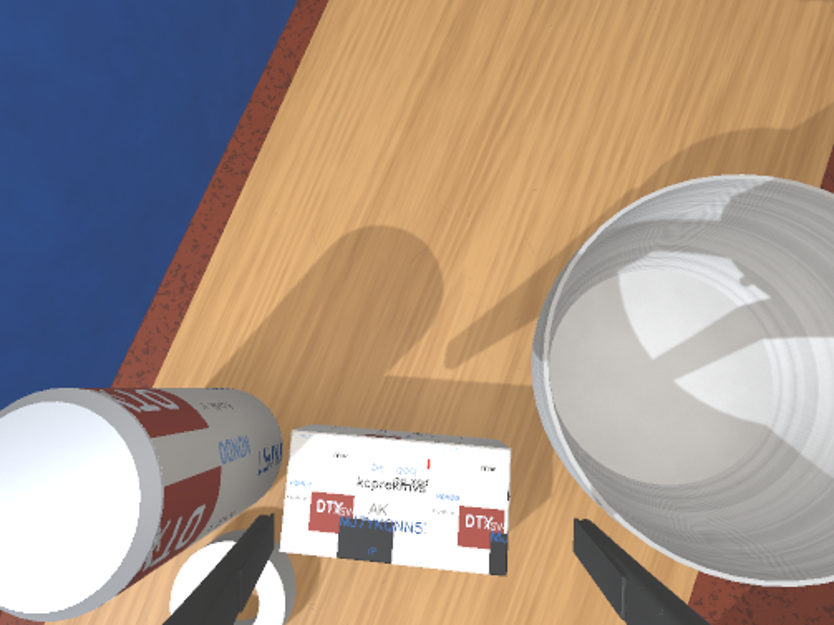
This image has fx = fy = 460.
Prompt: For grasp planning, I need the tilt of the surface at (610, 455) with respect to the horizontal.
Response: 0 degrees

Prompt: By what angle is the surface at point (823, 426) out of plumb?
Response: 22 degrees

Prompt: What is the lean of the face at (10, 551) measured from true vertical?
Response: 90 degrees

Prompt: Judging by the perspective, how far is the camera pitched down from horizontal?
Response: 80 degrees

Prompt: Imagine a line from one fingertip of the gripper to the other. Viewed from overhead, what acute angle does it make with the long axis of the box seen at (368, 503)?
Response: 4 degrees

